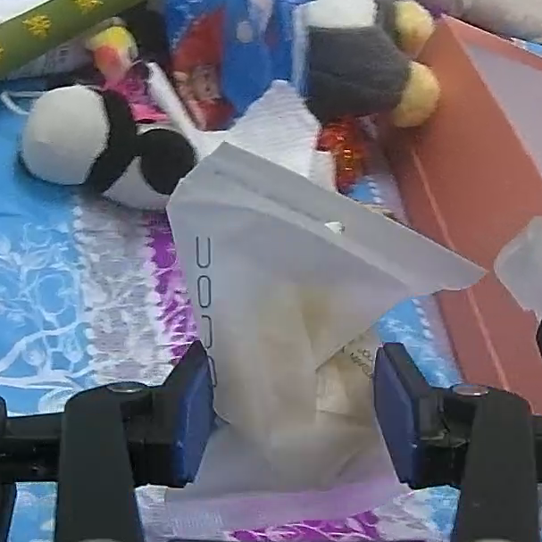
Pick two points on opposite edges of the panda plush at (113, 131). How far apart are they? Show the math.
Actual span ~ 5.7 cm
Endpoints: (94, 191), (124, 98)
Span in the image = sqrt((124 - 94)**2 + (191 - 98)**2) = 98 px
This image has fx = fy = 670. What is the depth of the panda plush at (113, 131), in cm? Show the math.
Distance = focal length * actual span / span in the image = 670 * 5.7 / 98 = 39.0 cm
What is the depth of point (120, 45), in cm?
42.3
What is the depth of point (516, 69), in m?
0.58
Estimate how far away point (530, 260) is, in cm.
20.3
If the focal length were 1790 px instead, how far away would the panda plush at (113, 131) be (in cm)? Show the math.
Distance = focal length * actual span / span in the image = 1790 * 5.7 / 98 = 104.1 cm
